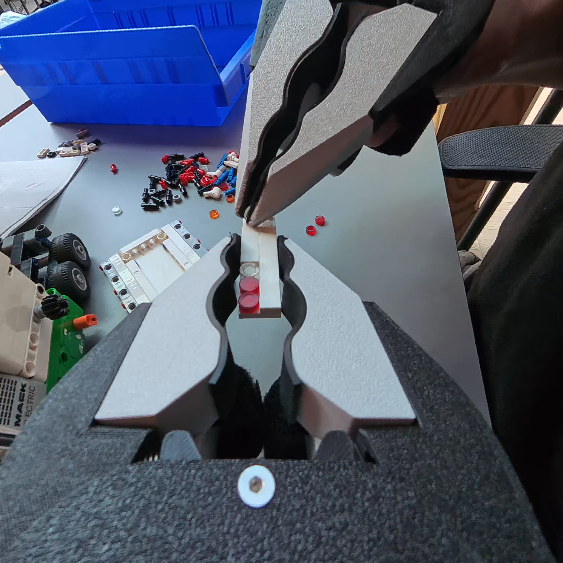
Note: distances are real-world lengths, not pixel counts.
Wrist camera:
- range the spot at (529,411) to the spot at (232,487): 16.4 centimetres
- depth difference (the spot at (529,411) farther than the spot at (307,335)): 6.8 centimetres
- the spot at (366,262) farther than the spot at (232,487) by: 17.8 centimetres
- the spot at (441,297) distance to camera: 20.7 centimetres
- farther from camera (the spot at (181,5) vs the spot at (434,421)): The spot at (181,5)
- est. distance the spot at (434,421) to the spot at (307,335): 3.4 centimetres
